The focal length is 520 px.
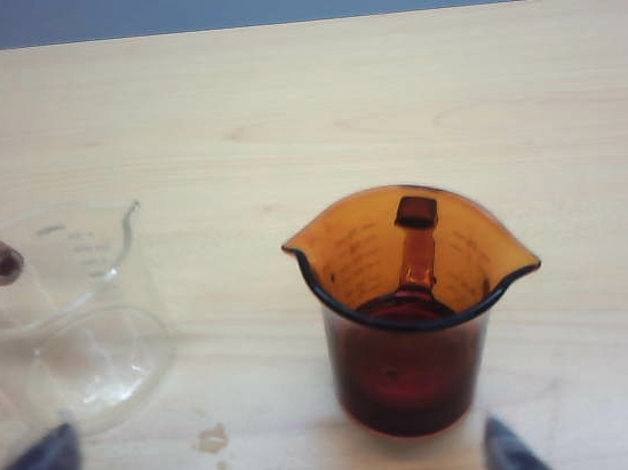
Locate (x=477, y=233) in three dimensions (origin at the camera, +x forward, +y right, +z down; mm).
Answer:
(155, 49, 0)

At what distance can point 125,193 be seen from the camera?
0.29 metres

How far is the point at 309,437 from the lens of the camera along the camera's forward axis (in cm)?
17.2

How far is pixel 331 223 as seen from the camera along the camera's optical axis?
6.45 inches

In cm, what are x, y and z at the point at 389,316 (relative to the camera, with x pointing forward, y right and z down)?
(19.2, 2.8, 3.0)

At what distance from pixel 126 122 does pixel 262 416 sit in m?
0.25

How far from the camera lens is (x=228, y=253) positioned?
246mm

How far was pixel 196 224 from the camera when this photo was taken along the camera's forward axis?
0.26 meters

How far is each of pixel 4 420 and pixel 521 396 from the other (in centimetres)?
18.1

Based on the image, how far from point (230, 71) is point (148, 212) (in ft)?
0.57

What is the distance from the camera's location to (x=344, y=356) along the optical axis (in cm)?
14.9

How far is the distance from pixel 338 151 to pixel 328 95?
2.87 inches

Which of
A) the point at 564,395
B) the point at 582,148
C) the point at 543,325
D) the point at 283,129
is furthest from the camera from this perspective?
the point at 283,129

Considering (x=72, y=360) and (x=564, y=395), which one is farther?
(x=72, y=360)

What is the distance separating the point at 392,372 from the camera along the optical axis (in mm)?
142

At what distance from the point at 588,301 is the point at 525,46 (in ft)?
0.83

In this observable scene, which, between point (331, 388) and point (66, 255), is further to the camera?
point (66, 255)

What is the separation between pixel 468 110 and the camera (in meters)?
0.32

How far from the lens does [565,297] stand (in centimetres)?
20.4

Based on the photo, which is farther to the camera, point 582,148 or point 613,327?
point 582,148

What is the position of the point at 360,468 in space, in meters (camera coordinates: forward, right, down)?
(0.163, 0.015, 0.072)

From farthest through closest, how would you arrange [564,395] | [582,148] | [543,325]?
[582,148], [543,325], [564,395]

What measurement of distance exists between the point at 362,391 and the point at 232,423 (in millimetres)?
50
